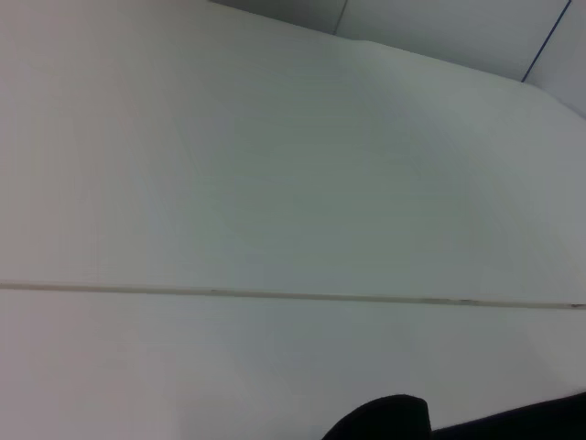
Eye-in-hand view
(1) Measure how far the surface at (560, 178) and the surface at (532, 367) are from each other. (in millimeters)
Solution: 377 mm
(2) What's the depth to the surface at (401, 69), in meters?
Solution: 0.793 m
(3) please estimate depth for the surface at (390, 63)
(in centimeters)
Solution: 79.4 cm
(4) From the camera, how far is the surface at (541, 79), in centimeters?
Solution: 100.1 cm
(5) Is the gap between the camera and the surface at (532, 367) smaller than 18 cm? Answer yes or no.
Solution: no
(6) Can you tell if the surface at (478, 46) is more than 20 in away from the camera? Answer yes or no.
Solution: yes
